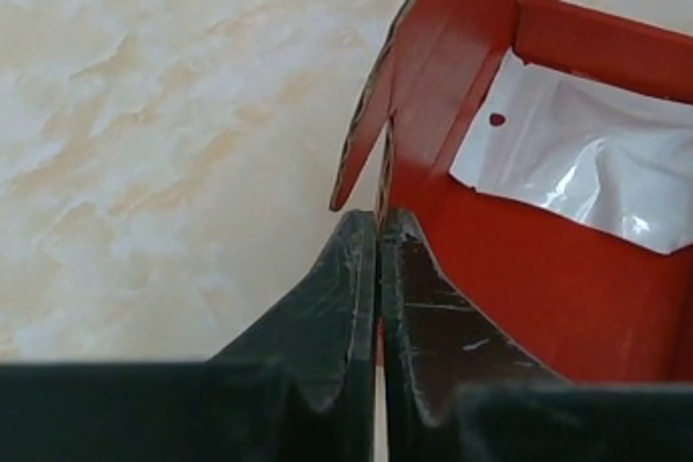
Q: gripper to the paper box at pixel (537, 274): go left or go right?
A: Right
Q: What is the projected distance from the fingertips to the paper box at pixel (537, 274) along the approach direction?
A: 3.3 cm
